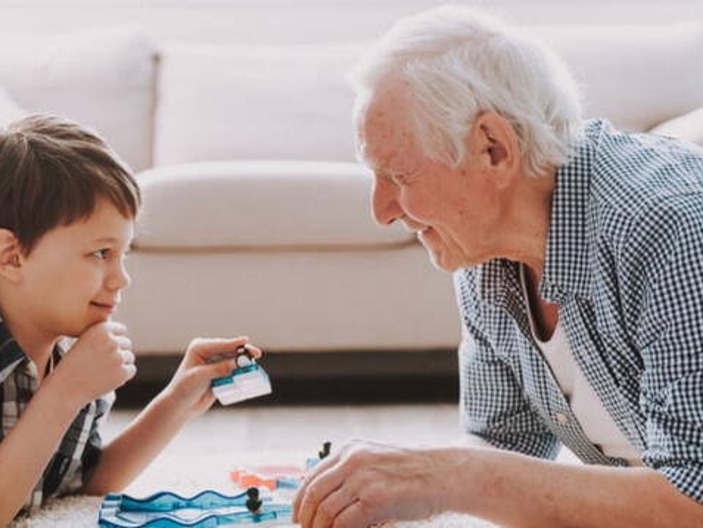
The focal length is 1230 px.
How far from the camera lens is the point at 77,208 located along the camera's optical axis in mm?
1412

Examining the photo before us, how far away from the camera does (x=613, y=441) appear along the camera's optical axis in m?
1.46

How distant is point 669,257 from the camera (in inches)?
47.2

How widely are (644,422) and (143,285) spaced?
59.4 inches

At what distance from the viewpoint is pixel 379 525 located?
1.43 metres

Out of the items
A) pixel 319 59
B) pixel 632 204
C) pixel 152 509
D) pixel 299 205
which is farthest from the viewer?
pixel 319 59

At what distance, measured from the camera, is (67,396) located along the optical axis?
1.37 metres

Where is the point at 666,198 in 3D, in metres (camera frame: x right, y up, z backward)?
(0.31, 0.06, -1.22)

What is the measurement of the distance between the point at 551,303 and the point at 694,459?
0.29m

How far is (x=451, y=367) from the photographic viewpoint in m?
2.90

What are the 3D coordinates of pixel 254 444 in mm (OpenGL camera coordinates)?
(-181, -336, -2276)

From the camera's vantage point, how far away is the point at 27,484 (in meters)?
1.36

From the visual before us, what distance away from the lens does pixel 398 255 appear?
104 inches

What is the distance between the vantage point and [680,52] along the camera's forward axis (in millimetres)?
3329

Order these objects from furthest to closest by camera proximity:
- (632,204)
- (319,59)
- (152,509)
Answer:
(319,59), (152,509), (632,204)

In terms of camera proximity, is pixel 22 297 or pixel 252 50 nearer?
pixel 22 297

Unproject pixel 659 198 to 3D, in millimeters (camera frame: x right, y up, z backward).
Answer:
(304, 65, -1225)

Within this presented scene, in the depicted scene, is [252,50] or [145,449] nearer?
[145,449]

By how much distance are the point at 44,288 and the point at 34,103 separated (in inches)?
78.3

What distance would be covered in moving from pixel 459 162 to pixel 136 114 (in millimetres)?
2165

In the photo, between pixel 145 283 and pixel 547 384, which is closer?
pixel 547 384

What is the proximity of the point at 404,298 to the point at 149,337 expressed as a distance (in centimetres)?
55

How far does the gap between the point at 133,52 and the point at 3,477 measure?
2.20 metres
